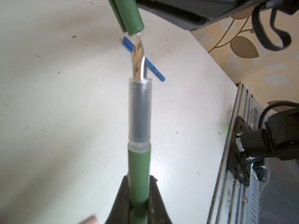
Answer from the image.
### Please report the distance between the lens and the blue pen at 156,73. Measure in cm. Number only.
31.5

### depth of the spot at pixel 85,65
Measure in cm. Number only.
23.0

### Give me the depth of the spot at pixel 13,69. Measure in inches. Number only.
6.6

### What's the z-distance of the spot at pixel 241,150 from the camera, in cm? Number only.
35.7

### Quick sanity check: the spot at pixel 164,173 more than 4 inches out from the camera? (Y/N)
Y

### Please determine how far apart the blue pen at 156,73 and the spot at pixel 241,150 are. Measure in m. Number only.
0.296

